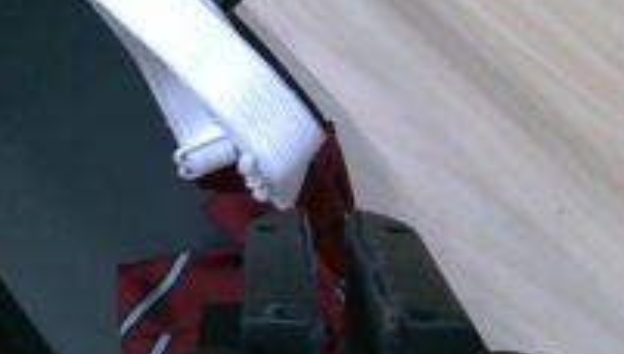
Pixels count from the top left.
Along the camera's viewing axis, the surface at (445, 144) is 28 centimeters out.
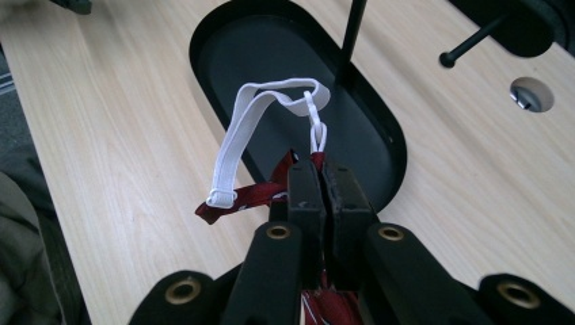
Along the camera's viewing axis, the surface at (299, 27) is 37 centimeters out.
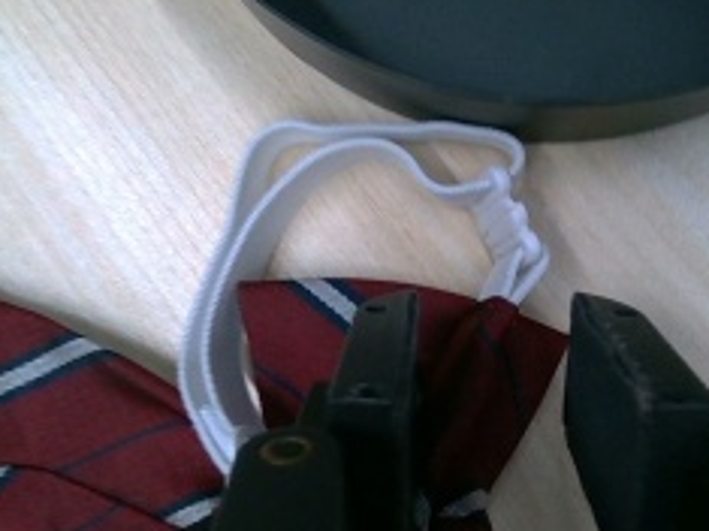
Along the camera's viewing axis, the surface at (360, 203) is 13 centimeters out.
